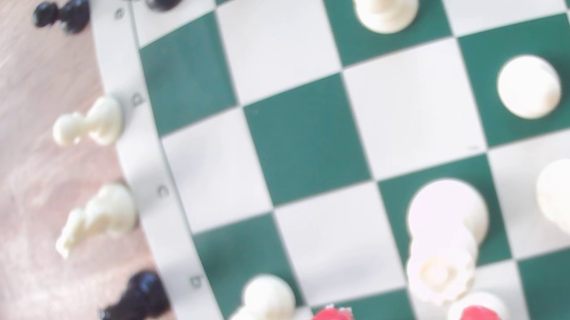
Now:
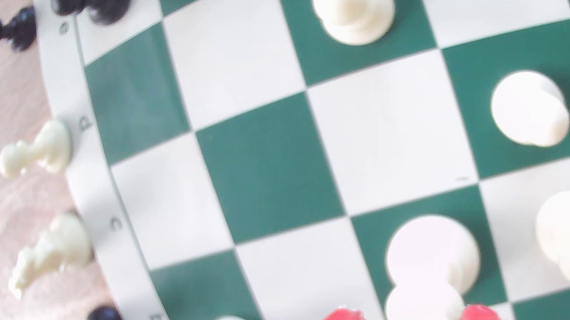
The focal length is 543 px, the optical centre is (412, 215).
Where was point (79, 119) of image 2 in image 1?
[132, 96]
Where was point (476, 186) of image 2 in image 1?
[484, 155]
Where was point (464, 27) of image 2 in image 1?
[476, 18]
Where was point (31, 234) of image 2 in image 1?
[75, 205]
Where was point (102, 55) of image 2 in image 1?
[156, 38]
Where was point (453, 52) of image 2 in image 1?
[467, 40]
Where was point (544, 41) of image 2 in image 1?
[543, 31]
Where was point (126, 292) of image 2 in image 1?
[168, 256]
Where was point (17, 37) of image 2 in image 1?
[71, 21]
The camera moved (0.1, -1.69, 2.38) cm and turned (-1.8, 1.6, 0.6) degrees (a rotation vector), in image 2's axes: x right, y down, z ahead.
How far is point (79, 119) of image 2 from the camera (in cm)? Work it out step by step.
In image 1: (132, 96)
Lens distortion: too large to triangulate
Estimated depth ≈ 14.7 cm
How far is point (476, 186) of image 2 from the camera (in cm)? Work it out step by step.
In image 1: (484, 155)
Lens distortion: small
Without the rotation = (484, 155) rotated by (1.8, -1.6, -0.6) degrees = (468, 137)
Parallax in y = 137 − 186 = -49 px
Pixels from centre = 137 − 215 = -78 px
Depth = (focal length × move down − pixels from centre × move ahead) ÷ parallax = (543 × (-1.69) − (-78) × 2.38) ÷ (-49) = (-917.67 − (-185.64)) ÷ (-49) = -732.03 ÷ (-49) = 14.9 cm
